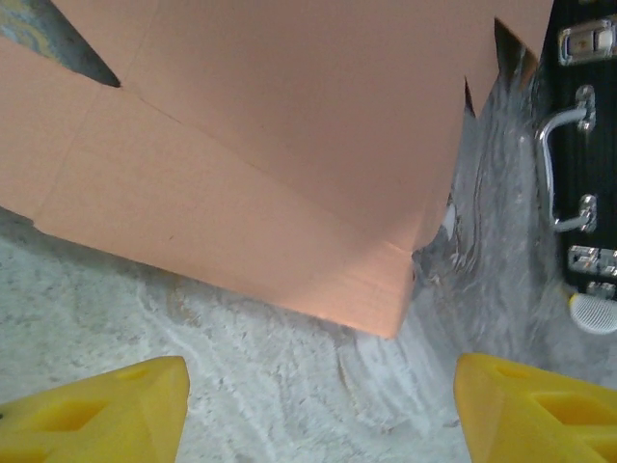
<question>For this image, determine the depth of the spot at pixel (x=481, y=123). I need it in meters.</question>
<answer>0.24</answer>
<question>Please report the distance between the lens and the spot at pixel (x=348, y=277). I need it in meters.</question>
<answer>0.16</answer>
<question>I'd like to know the distance between the spot at pixel (x=76, y=151) and the spot at pixel (x=213, y=361). I need it in meters.</question>
<answer>0.08</answer>
<question>i need the depth for the spot at pixel (x=76, y=151)
I need it in meters.</question>
<answer>0.10</answer>
<question>From the viewpoint of this shot, is the spot at pixel (x=40, y=210) under 0.05 metres away? Return a boolean.</question>
<answer>False</answer>
<question>Work out how far the spot at pixel (x=590, y=183) is from the spot at pixel (x=481, y=123). I need it in meters.</question>
<answer>0.15</answer>
